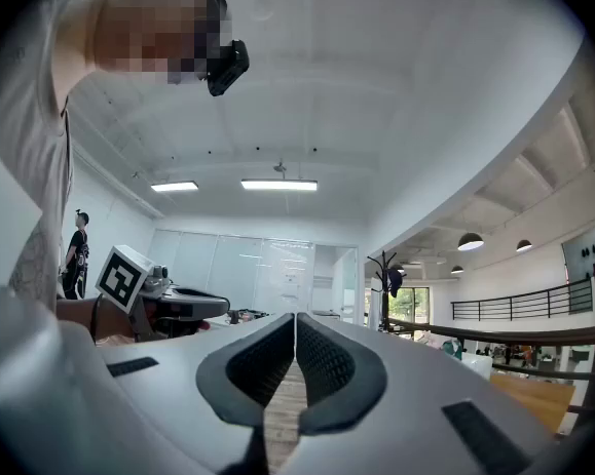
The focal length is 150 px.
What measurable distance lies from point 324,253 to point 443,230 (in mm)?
3981

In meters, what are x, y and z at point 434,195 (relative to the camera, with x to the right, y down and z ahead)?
(1.390, -0.436, 1.253)

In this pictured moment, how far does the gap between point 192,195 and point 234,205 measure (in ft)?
4.337

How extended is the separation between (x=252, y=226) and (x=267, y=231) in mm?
379

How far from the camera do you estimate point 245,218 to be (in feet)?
11.260

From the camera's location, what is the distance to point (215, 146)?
2.630 m

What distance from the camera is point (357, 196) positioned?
3.290 meters

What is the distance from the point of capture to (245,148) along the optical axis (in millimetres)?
2671

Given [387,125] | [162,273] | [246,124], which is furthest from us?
[246,124]

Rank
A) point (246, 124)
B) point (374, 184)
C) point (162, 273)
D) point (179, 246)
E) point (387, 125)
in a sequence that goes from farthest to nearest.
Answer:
1. point (179, 246)
2. point (374, 184)
3. point (246, 124)
4. point (387, 125)
5. point (162, 273)

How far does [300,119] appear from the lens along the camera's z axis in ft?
6.898

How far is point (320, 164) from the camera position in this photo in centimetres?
271.3

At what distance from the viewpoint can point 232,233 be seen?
3.293 m

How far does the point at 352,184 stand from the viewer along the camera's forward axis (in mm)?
3006

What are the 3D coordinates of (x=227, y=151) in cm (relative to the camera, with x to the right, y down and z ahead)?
(-139.7, -173.4, 274.0)

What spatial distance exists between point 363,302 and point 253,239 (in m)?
2.590

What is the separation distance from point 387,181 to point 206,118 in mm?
3281

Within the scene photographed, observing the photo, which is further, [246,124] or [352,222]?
[352,222]

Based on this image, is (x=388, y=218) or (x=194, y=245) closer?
(x=388, y=218)

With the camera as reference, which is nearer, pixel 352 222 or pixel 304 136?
pixel 304 136

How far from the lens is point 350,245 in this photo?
3.143 m

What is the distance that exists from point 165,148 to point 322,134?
11.052 ft

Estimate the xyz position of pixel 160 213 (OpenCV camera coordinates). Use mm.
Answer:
(-3681, -652, 3381)
